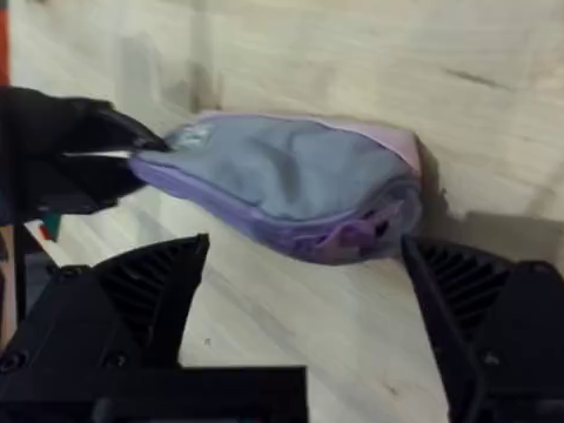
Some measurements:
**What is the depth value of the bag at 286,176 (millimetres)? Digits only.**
234

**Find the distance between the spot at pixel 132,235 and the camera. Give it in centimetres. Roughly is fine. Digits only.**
54

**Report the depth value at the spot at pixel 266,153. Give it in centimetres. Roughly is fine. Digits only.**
25

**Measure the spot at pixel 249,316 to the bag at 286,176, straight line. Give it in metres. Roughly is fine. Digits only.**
0.20

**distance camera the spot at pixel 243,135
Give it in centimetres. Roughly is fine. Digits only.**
27

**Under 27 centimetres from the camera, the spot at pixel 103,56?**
no

